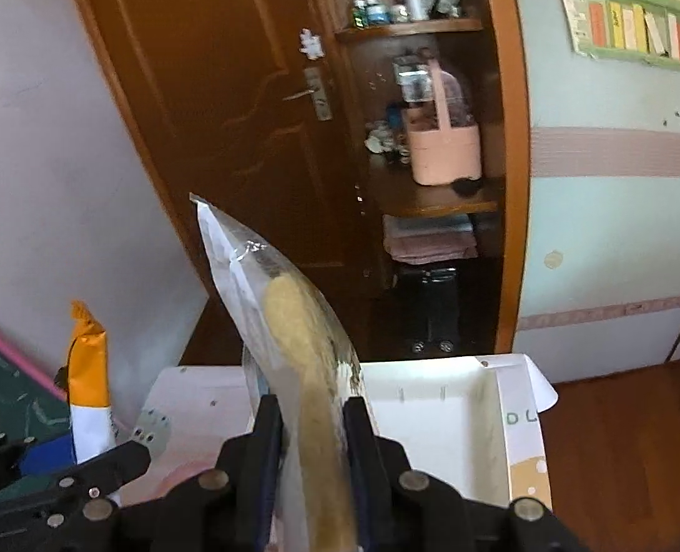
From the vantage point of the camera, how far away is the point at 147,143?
1385 millimetres

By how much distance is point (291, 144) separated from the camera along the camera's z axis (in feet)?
4.378

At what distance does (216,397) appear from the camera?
0.607 meters

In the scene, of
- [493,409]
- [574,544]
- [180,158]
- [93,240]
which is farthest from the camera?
[180,158]

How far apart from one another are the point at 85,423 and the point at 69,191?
4.070ft

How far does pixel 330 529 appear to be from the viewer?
83 millimetres

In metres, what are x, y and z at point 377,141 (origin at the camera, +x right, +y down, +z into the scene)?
(0.126, -0.439, 1.186)

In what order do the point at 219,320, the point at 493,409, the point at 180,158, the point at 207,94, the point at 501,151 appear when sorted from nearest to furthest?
the point at 493,409 → the point at 501,151 → the point at 207,94 → the point at 180,158 → the point at 219,320

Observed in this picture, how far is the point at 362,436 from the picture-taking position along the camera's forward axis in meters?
0.092

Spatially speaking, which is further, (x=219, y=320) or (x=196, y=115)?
(x=219, y=320)

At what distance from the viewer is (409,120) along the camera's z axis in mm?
950

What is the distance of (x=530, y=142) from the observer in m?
0.681

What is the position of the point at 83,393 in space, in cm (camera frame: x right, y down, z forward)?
(-11.2, 5.0, 13.5)

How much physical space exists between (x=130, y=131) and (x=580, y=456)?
204.6cm

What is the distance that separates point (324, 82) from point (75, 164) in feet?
2.954

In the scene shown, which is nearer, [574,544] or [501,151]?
[574,544]

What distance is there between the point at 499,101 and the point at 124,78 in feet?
4.430

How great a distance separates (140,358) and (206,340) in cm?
41.7

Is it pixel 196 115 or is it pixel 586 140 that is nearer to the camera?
pixel 586 140

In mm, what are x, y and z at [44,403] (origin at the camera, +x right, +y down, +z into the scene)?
(-637, 265, 607)

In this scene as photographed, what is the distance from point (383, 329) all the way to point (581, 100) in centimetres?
116.4

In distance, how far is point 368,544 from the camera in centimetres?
6.1

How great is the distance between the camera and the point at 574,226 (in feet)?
2.598
